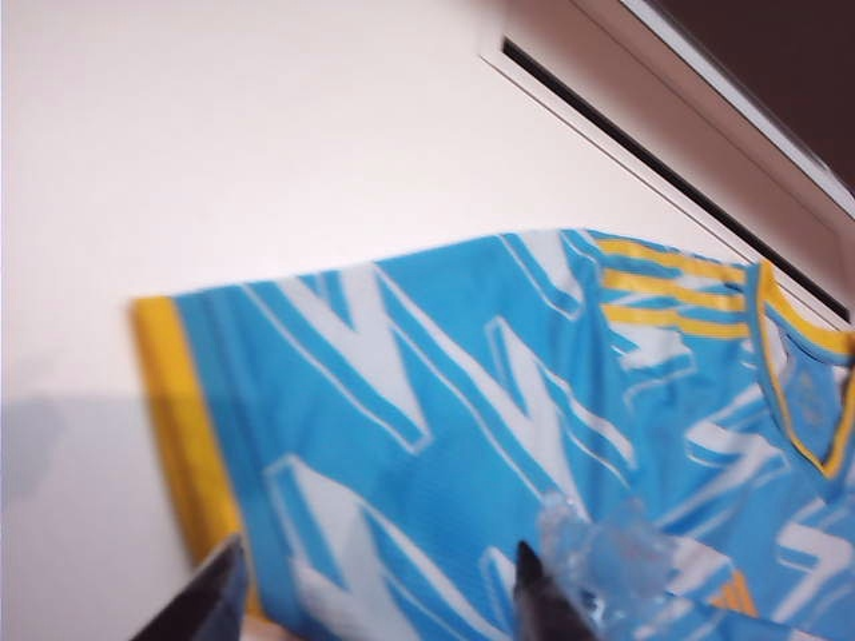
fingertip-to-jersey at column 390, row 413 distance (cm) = 13
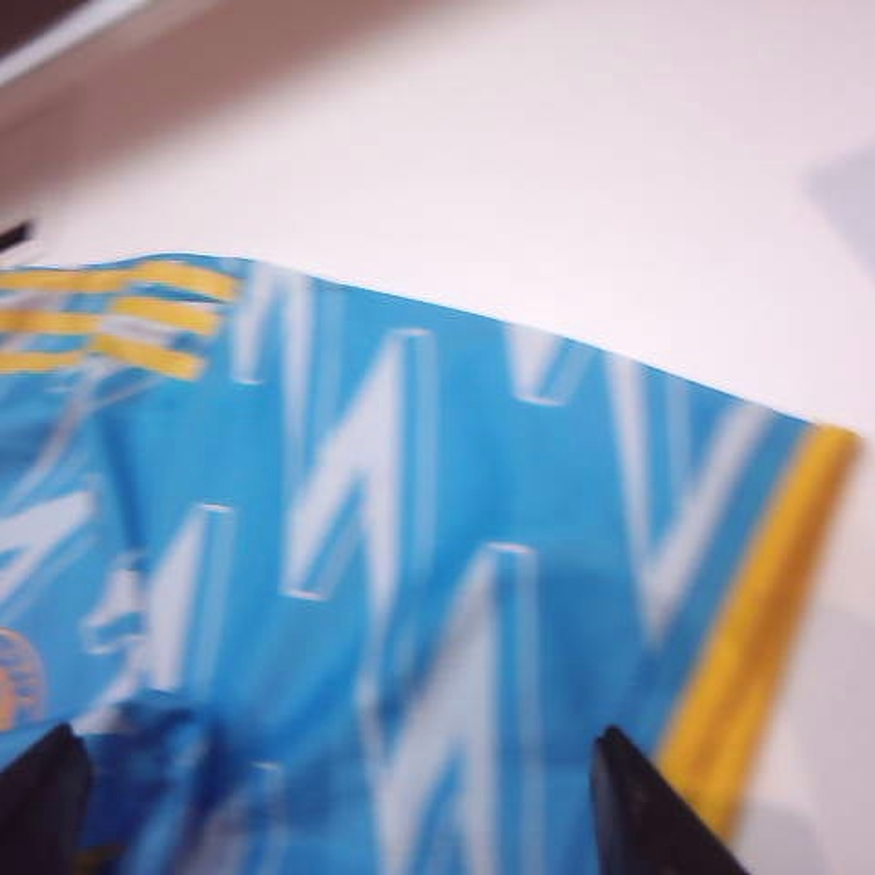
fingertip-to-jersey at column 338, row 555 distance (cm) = 18
